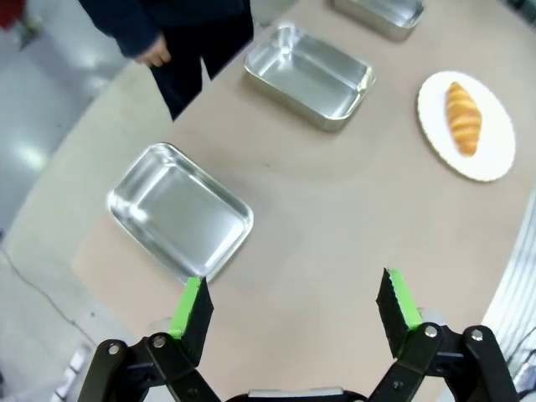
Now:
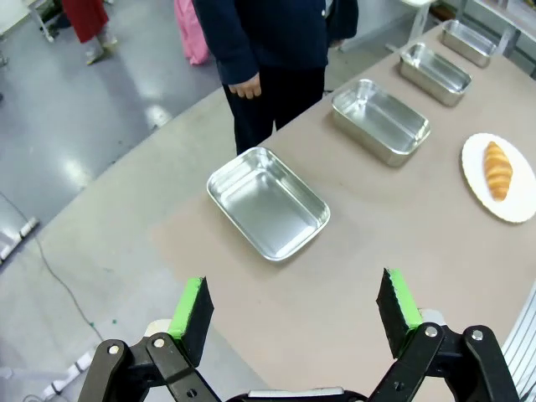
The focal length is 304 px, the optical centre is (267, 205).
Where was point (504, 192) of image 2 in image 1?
[474, 145]
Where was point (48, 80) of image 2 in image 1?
out of view
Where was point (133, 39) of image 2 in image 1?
[57, 14]
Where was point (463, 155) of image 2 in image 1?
[419, 103]
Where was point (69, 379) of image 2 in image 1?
[69, 383]
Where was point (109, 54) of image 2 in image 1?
[36, 35]
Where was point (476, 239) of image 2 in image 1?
[441, 209]
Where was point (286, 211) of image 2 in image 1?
[207, 211]
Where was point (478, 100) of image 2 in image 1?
[434, 30]
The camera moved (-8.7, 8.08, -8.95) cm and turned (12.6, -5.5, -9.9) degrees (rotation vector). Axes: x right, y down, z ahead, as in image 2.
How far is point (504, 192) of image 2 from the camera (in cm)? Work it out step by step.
In image 1: (474, 145)
Lens distortion: too large to triangulate
Depth ≈ 47.6 cm
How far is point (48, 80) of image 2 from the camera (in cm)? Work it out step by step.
In image 1: out of view, so can't triangulate
Depth ≈ 227.7 cm
